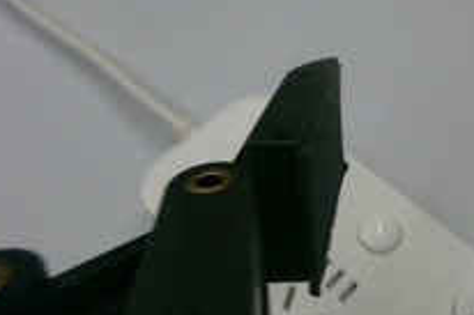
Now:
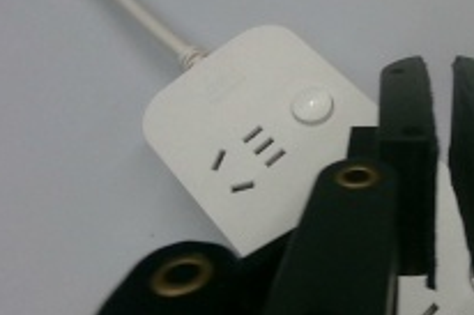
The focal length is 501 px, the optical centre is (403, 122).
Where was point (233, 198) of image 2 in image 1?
hidden
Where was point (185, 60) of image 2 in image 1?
[180, 132]
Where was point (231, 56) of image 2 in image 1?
[223, 125]
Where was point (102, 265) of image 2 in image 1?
out of view
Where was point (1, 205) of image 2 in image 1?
out of view
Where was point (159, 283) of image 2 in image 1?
on the gripper
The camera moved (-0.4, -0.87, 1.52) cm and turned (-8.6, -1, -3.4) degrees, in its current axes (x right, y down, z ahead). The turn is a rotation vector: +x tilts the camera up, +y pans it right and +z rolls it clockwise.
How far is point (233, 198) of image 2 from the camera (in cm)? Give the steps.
Match in image 1: hidden, so can't triangulate
Depth ≈ 16.5 cm
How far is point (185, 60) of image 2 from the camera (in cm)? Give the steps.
Match in image 1: (180, 132)
Lens distortion: small
Without the rotation = (180, 132) rotated by (8.6, 1, 3.4) degrees = (190, 44)
Shift in y = 44 - 60 = -16 px
Pixels from centre = 44 - 122 = -78 px
Depth = (focal length × move down - pixels from centre × move ahead) / shift = (501 × (-0.87) - (-78) × 1.52) / (-16) = (-435.87 - (-118.56)) / (-16) = -317.31 / (-16) = 19.8 cm
